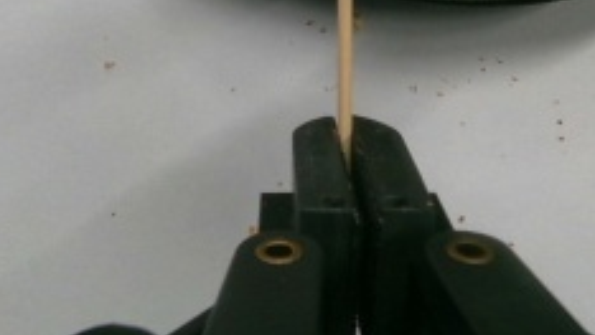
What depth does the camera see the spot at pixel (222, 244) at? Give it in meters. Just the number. 0.129
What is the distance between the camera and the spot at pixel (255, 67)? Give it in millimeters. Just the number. 151
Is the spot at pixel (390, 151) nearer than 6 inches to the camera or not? Yes
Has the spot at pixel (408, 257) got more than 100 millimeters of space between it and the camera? No
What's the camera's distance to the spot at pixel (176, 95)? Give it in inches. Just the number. 5.7
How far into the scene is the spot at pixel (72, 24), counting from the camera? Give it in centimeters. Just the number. 15.1
